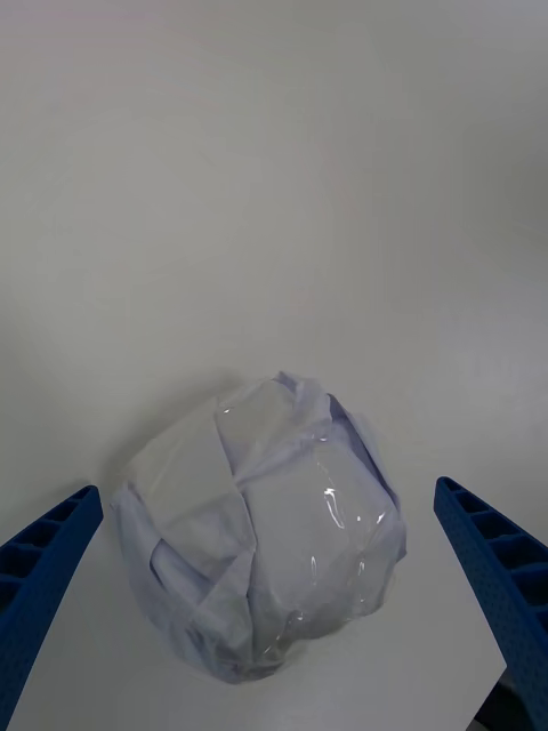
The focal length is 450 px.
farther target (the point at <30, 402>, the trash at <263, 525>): point at <30, 402>
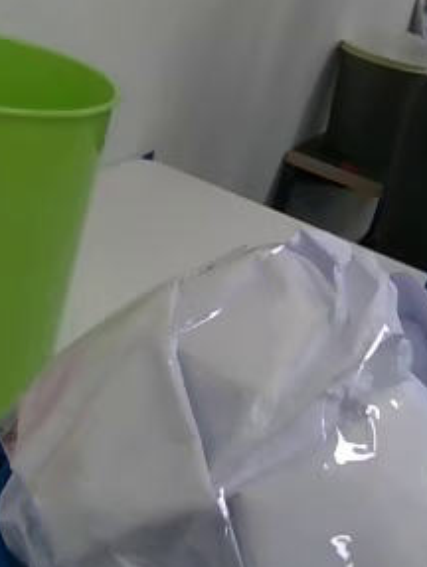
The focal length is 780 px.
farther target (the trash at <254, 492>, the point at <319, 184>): point at <319, 184>
